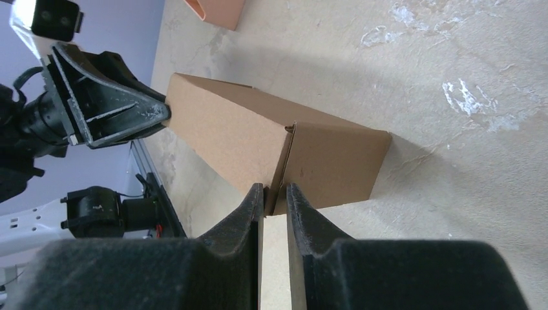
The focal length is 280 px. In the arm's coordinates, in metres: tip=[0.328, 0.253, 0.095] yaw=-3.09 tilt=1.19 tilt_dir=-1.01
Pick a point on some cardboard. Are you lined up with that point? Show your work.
Cardboard: pixel (271, 142)
Going straight down, the gripper lands at: (327, 185)
Error right in the image ≈ 0.003 m
Error up in the image ≈ 0.024 m
Image right, in the arm's axes = (cos(yaw), sin(yaw)) = (cos(-3.09), sin(-3.09)) = (-0.999, -0.052)
Image up, in the arm's axes = (-sin(yaw), cos(yaw)) = (0.052, -0.999)
Move = error right × image right + error up × image up = 0.003 × (-0.999, -0.052) + 0.024 × (0.052, -0.999) = (-0.002, -0.024) m
Goal = tip + move = (0.328, 0.253) + (-0.002, -0.024) = (0.326, 0.229) m
Length of the move = √((-0.002)² + (-0.024)²) = 0.024 m
Lined up (within 0.02 m)? 0.024 ≥ 0.02, so no
